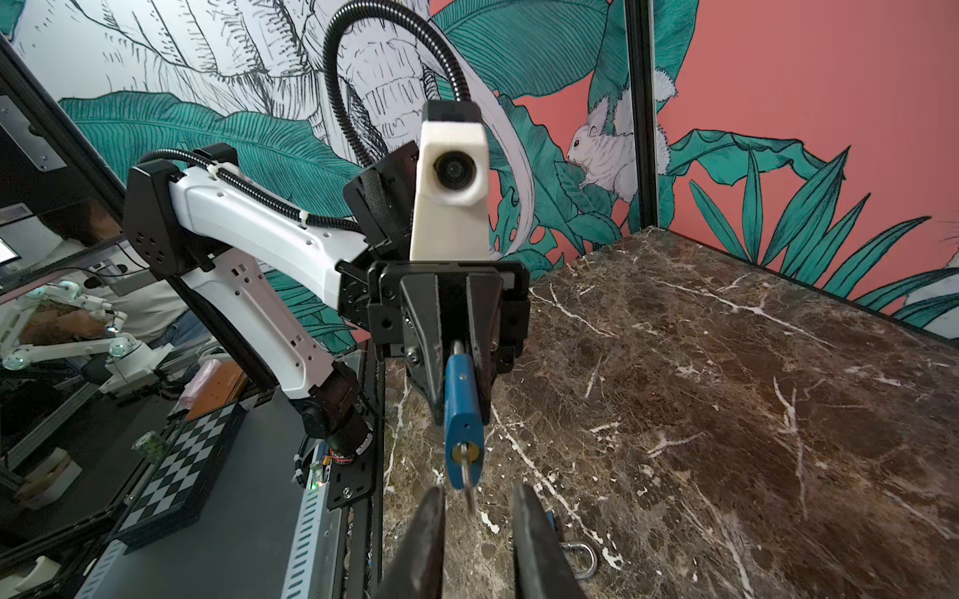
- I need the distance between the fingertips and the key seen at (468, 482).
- ~3.5 centimeters
